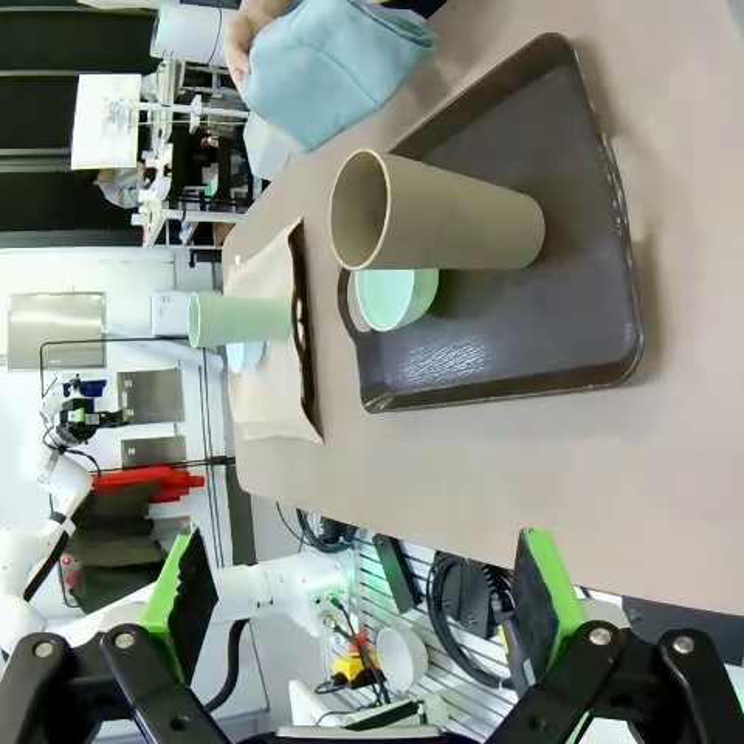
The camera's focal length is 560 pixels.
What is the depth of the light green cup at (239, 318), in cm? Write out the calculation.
Physical span ≈ 6.9 cm
Endpoints: (239, 298), (239, 341)
Apparent span = 341 - 298 = 43 px
Distance = focal length × physical span / apparent span = 560 × 6.9 / 43 = 89.9 cm
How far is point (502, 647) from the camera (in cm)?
70.8
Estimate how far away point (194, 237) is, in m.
3.65
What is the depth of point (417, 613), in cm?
89.2
